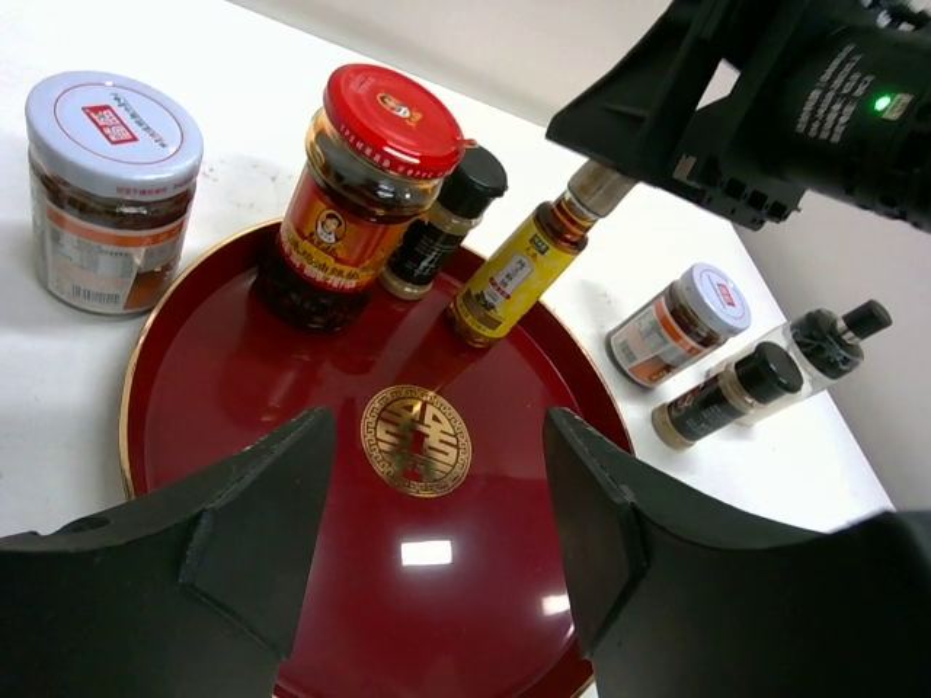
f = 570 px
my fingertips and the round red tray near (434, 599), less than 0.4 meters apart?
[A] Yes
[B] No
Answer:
[A]
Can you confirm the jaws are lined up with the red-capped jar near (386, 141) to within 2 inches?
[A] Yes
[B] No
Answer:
[A]
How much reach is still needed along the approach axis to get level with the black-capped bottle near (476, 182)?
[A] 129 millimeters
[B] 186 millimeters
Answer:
[B]
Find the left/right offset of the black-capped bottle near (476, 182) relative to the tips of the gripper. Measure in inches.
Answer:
0.6 inches right.
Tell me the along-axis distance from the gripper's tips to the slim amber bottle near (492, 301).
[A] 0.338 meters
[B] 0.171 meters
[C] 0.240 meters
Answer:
[B]
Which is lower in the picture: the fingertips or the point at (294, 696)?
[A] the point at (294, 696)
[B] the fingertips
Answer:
[A]
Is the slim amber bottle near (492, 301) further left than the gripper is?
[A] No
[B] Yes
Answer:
[A]
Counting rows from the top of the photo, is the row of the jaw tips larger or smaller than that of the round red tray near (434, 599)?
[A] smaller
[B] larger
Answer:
[A]
